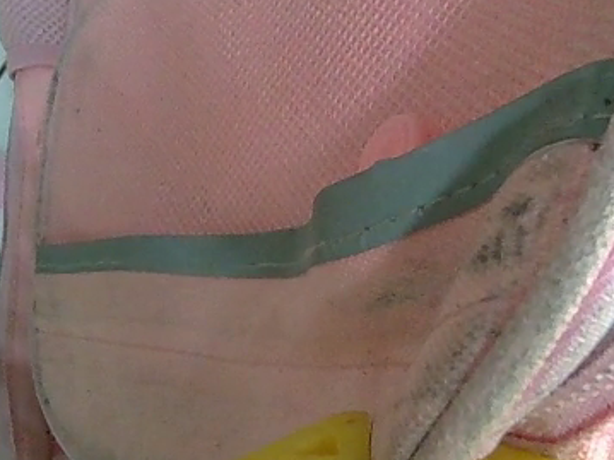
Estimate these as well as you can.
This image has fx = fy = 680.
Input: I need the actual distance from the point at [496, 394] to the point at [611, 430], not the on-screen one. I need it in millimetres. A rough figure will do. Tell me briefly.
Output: Close to 17 mm.
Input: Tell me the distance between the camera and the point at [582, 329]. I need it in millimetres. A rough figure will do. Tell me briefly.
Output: That's 69 mm.
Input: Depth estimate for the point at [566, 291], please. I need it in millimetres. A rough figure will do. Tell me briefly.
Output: Roughly 68 mm.
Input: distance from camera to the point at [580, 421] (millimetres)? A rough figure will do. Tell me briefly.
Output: Its depth is about 74 mm.
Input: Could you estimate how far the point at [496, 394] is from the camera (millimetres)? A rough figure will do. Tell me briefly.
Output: That's 67 mm.
